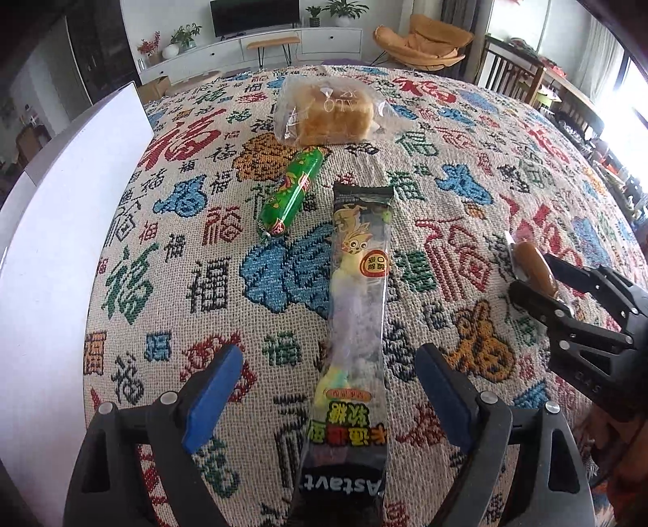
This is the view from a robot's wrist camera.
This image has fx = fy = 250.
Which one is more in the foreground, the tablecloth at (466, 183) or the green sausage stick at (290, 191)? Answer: green sausage stick
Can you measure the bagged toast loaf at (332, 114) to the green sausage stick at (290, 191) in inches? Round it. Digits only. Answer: 4
